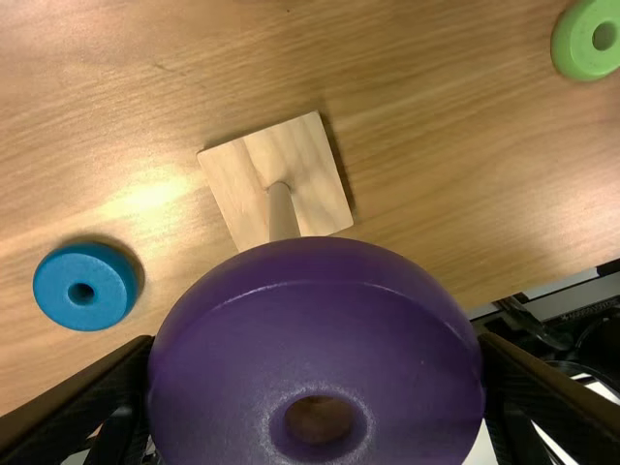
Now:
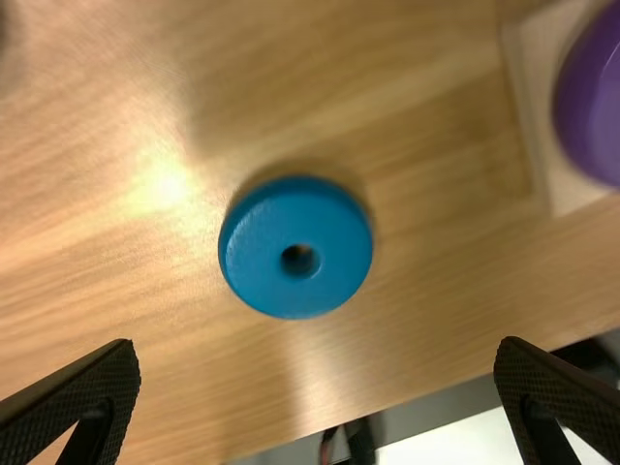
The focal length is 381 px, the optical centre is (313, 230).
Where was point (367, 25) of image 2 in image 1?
[120, 162]
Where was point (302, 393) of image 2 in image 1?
hidden
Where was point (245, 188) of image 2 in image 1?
[57, 248]
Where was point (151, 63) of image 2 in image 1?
out of view
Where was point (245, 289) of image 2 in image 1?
[48, 309]
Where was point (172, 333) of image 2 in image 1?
[13, 340]
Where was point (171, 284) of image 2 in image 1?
[11, 306]
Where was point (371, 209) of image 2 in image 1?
[140, 264]
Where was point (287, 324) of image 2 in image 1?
[94, 337]
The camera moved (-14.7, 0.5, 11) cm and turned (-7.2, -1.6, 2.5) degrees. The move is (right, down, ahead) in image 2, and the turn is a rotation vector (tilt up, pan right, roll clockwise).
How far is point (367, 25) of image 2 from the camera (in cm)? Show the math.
In image 1: (120, 162)
Lens distortion: small
With the camera's turn undone = (120, 162) rotated by (7.2, 1.6, -2.5) degrees = (124, 121)
Parallax in x = 124 - 367 = -243 px
Pixels from centre = 124 - 313 = -189 px
Depth = (focal length * move right - pixels from centre * move ahead) / parallax = (381 * (-14.7) - (-189) * 11) / (-243) = (-5600.7 - (-2079)) / (-243) = -3521.7 / (-243) = 14.5 cm
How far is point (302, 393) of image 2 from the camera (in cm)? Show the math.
In image 1: hidden, so can't triangulate
Estimated depth: about 22.3 cm
